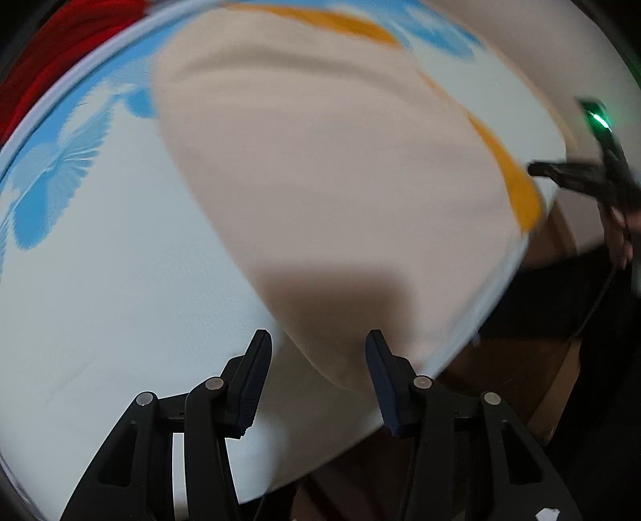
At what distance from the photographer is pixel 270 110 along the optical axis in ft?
0.516

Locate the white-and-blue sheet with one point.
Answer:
[100,261]

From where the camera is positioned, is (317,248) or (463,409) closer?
(463,409)

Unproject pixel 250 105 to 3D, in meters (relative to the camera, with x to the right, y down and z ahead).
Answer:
(-0.053, -0.130, 0.155)

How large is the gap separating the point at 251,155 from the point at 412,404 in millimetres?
177

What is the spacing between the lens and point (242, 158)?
0.526 ft

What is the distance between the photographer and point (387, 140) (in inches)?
6.88

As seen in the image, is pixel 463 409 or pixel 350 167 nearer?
pixel 463 409

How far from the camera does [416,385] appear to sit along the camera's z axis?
0.077 m

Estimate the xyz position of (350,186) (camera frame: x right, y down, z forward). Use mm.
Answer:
(23, -61, 169)

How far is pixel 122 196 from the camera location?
14.6 cm

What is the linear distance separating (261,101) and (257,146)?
0.043 meters

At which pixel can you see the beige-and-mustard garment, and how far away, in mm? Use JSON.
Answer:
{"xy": [341, 192], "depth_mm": 168}

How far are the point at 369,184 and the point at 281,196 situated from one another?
6.5cm

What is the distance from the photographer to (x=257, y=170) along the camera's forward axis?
0.162 m

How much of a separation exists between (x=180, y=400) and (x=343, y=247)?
13.7cm

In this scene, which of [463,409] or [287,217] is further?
[287,217]

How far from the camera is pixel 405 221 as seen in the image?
0.581 feet

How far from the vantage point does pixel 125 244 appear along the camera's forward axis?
14.5 cm
